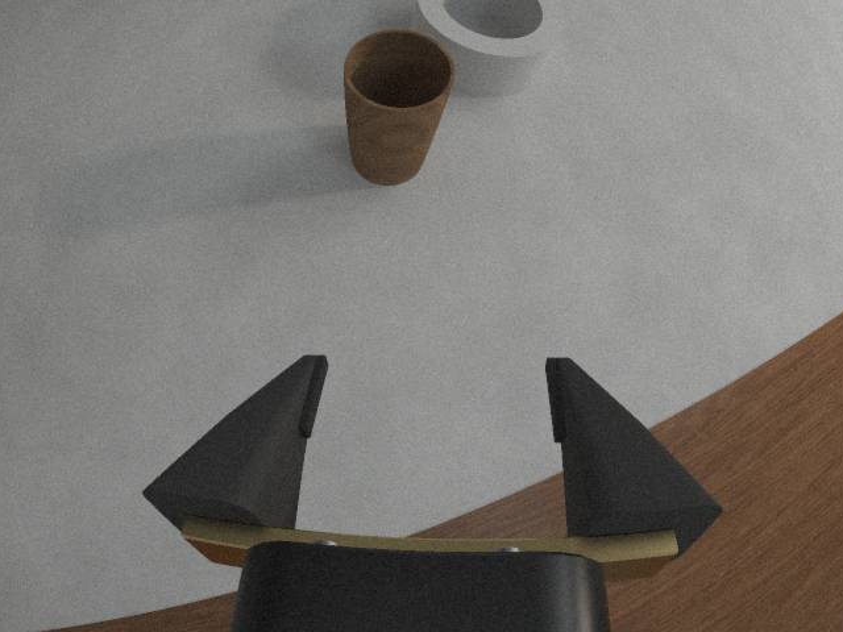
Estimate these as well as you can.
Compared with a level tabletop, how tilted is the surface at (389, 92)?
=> 87°.
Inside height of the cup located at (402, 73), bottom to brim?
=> 0.086 m.
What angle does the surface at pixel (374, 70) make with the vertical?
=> 2°.
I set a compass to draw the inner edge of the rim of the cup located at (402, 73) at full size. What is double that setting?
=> 0.054 m.
